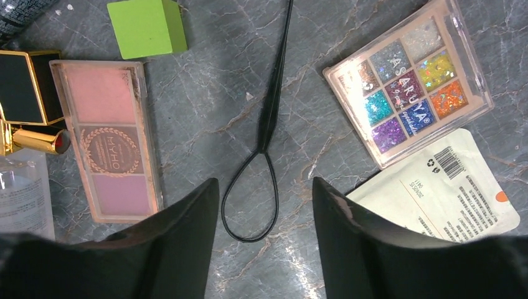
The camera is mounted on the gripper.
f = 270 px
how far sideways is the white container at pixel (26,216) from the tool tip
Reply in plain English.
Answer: The side-to-side move that centers the gripper on the white container at pixel (26,216) is 5.6 inches to the left.
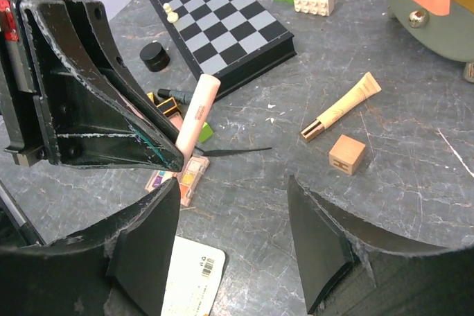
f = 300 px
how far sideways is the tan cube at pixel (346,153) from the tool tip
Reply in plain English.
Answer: The side-to-side move that centers the gripper on the tan cube at pixel (346,153) is 4.9 inches to the right.
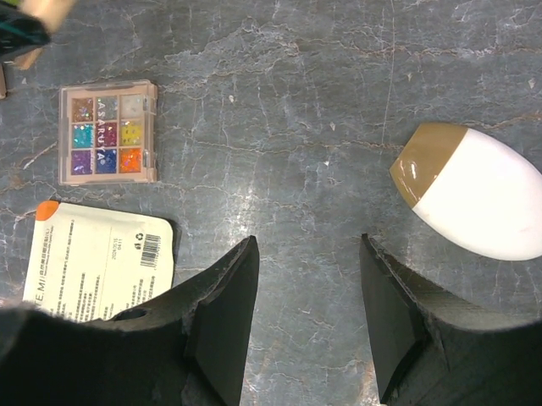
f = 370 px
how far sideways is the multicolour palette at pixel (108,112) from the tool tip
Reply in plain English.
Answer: The side-to-side move that centers the gripper on the multicolour palette at pixel (108,112) is 5.7 inches to the left.
